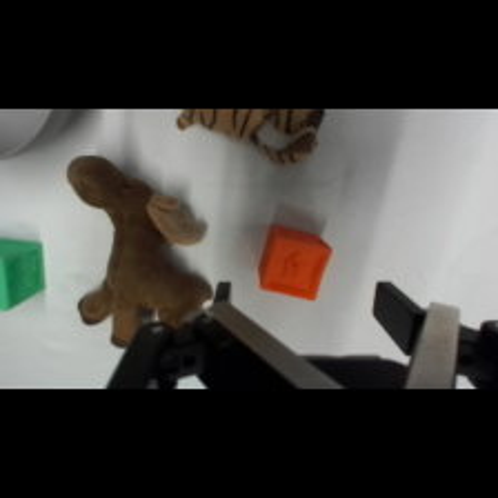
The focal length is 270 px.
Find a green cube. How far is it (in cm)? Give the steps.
Pixel: (21, 263)
Edge pixels: (22, 243), (22, 301)
Size in the image = 301 - 243 = 58 px
Actual size ≈ 5.8 cm
Distance from the camera = focal length · actual size / size in the image = 270 · 5.8 / 58 = 27.0 cm
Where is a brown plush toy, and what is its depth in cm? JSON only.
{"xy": [138, 274], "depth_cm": 23.5}
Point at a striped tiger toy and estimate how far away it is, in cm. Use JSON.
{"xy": [301, 125], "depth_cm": 20.9}
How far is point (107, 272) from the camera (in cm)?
24.7
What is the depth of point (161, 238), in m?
0.256
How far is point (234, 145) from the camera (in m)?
0.263
